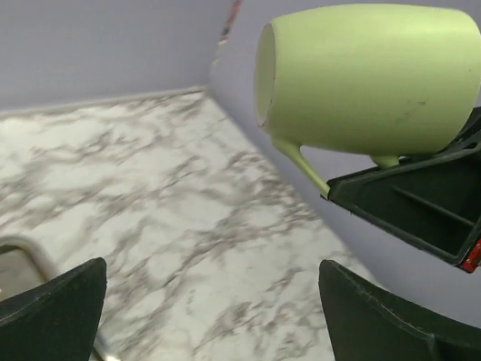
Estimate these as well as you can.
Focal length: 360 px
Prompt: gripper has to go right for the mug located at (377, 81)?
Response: yes

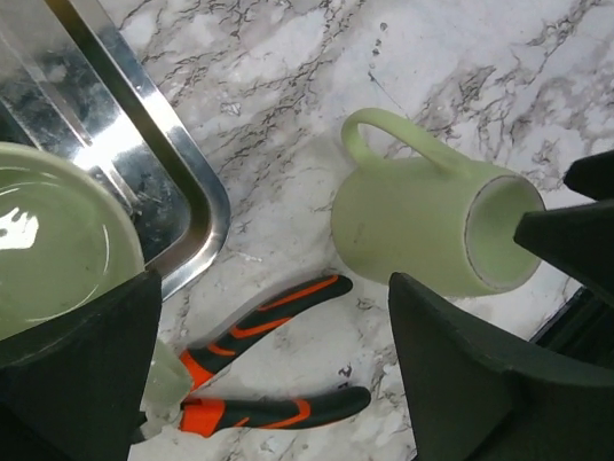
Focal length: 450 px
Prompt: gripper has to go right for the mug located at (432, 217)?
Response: yes

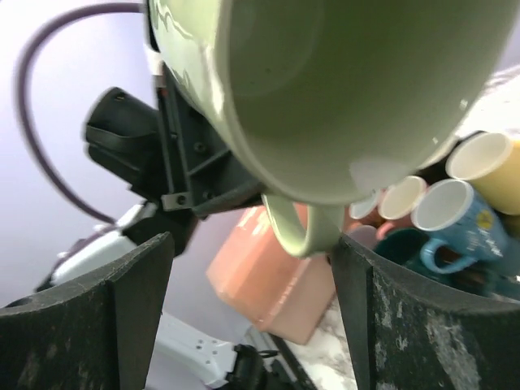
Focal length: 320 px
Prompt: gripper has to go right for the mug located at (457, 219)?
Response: yes

